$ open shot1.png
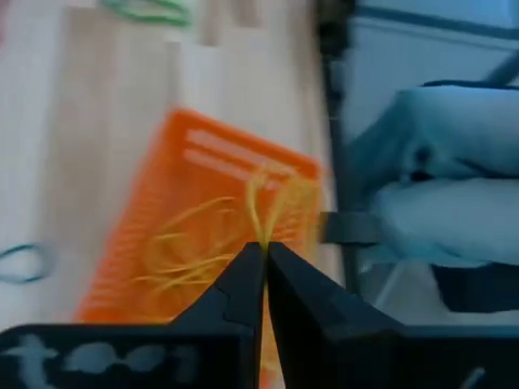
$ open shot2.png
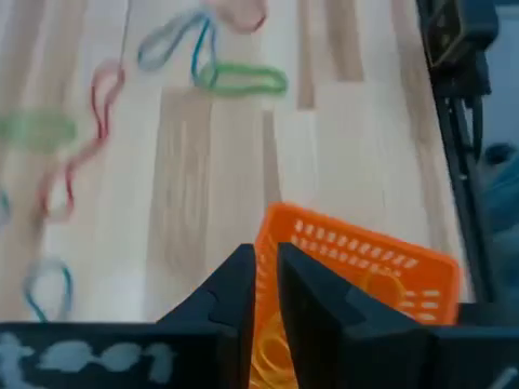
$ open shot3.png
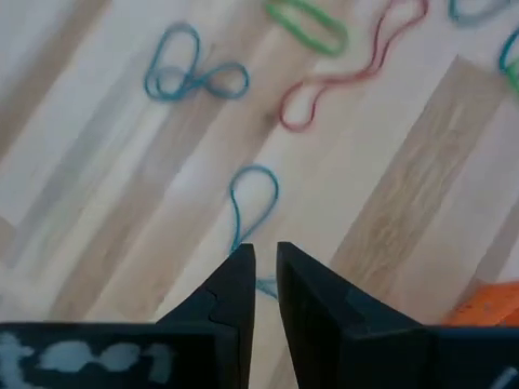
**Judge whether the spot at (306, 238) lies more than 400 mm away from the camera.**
no

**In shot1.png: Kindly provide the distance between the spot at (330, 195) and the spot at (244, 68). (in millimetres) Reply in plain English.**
About 139 mm.

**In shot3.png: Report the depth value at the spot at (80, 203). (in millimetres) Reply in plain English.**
266 mm from the camera.

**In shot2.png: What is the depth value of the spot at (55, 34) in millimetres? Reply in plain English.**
Close to 332 mm.

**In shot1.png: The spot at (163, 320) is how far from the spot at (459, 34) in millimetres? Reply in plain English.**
Straight line: 1657 mm.

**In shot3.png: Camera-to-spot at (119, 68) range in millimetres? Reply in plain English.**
It's about 279 mm away.

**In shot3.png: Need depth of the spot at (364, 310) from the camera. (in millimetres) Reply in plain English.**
It's about 66 mm away.

